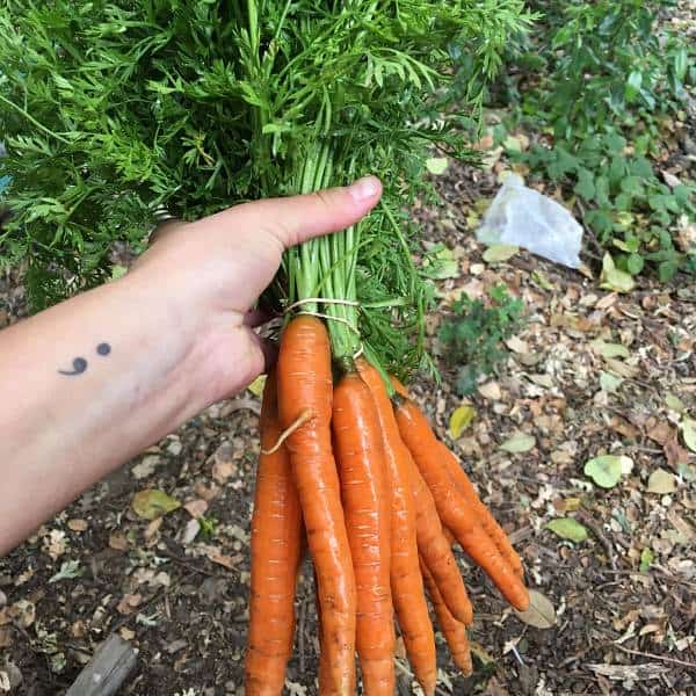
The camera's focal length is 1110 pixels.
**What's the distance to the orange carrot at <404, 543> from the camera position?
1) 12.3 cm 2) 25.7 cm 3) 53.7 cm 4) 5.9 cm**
3

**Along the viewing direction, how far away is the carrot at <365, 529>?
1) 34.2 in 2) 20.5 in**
2

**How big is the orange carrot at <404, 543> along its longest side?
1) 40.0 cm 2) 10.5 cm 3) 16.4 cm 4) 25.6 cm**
3

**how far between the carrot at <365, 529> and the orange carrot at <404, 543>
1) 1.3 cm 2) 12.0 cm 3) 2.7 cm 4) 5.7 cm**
3

